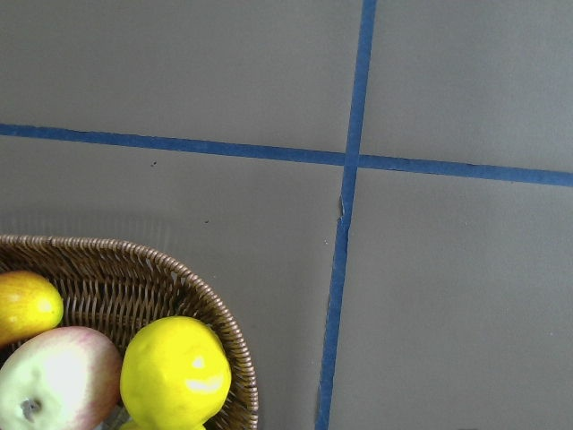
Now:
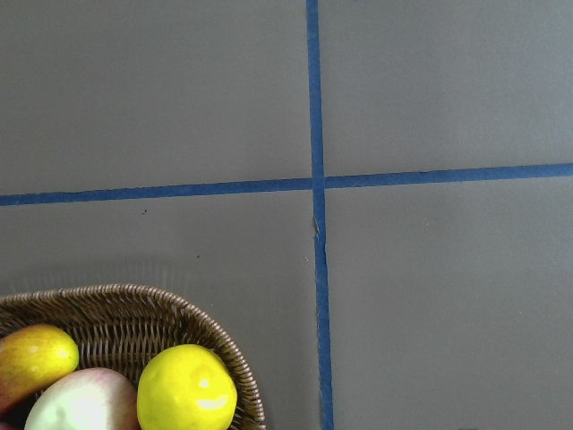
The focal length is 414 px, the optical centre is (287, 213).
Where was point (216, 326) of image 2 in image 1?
[218, 302]
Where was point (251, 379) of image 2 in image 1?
[249, 365]
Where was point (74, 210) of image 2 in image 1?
[76, 150]
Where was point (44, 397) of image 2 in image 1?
[18, 353]
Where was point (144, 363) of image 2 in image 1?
[134, 328]
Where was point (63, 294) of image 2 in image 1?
[53, 242]
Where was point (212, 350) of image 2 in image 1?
[210, 326]
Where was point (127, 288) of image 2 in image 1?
[125, 246]
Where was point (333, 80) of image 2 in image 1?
[386, 45]
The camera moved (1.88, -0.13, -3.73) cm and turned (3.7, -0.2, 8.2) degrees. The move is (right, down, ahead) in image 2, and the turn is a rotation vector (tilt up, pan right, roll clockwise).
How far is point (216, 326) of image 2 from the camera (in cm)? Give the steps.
Match in image 1: (218, 302)
Lens distortion: small
Corrected for the turn = (218, 302) rotated by (-3.7, 0.2, -8.2) degrees = (234, 339)
Disparity in x = 234 - 216 = 18 px
Pixels from centre = 234 - 287 = -53 px
Depth = (focal length × move right - pixels from centre × move ahead) / disparity = (414 × 1.88 - (-53) × (-3.73)) / 18 = (778.32 - 197.69) / 18 = 580.63 / 18 = 32.3 cm
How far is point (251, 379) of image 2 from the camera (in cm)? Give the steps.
Match in image 1: (249, 365)
Lens distortion: small
Corrected for the turn = (249, 365) rotated by (-3.7, 0.2, -8.2) degrees = (274, 400)
Disparity in x = 274 - 251 = 23 px
Pixels from centre = 274 - 287 = -13 px
Depth = (focal length × move right - pixels from centre × move ahead) / disparity = (414 × 1.88 - (-13) × (-3.73)) / 23 = (778.32 - 48.49) / 23 = 729.83 / 23 = 31.7 cm
